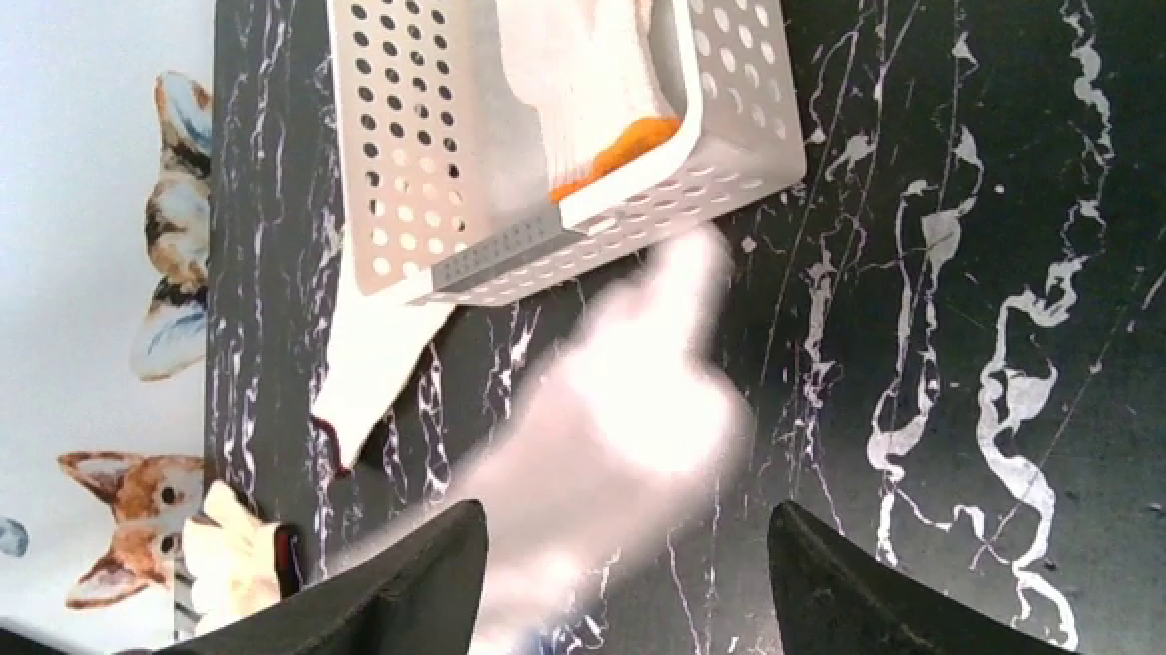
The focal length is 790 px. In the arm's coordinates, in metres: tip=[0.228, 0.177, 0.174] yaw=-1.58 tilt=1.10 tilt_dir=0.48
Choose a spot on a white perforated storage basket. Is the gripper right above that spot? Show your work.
White perforated storage basket: pixel (454, 218)
Going straight down, the gripper lands at: (954, 488)
Offset right in the picture ≈ -0.250 m
Offset up in the picture ≈ 0.135 m
Picture right, in the arm's axes = (cos(yaw), sin(yaw)) = (cos(-1.58), sin(-1.58)) = (-0.009, -1.000)
Picture up, in the arm's axes = (-sin(yaw), cos(yaw)) = (1.000, -0.009)
Move = offset right × picture right + offset up × picture up = -0.250 × (-0.009, -1.000) + 0.135 × (1.000, -0.009) = (0.137, 0.249) m
New position = tip + move = (0.228, 0.177) + (0.137, 0.249) = (0.365, 0.426) m
Length of the move = √(0.137² + 0.249²) = 0.284 m
Lined up (within 0.02 m)? 0.284 ≥ 0.02, so no
